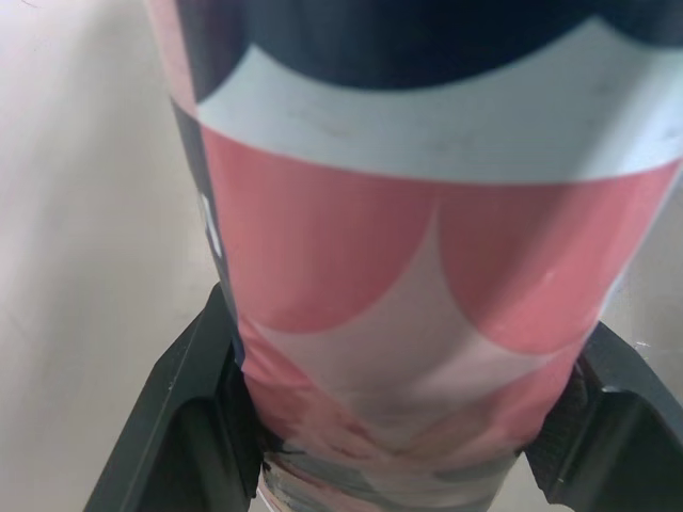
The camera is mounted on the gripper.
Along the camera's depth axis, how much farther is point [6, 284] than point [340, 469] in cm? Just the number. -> 7
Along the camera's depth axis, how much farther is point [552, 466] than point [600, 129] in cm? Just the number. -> 2
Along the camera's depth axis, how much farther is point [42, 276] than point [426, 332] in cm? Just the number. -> 7
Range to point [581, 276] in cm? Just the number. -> 6
